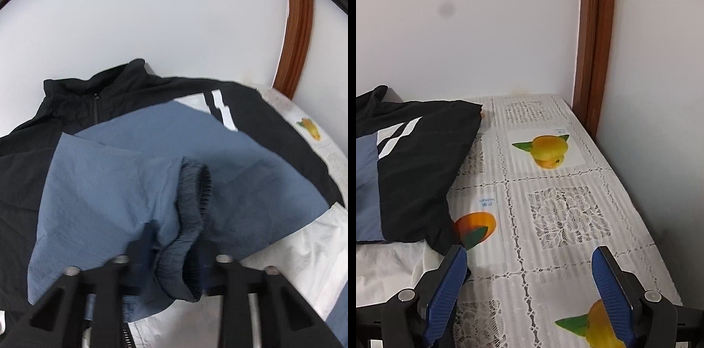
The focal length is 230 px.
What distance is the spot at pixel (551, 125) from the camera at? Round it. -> 0.37m
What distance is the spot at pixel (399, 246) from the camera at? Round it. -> 0.20m
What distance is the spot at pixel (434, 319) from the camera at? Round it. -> 0.06m
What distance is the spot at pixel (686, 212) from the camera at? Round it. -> 0.27m
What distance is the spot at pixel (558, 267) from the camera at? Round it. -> 0.19m
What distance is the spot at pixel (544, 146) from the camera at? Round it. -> 0.33m
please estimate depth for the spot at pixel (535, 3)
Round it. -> 0.38m
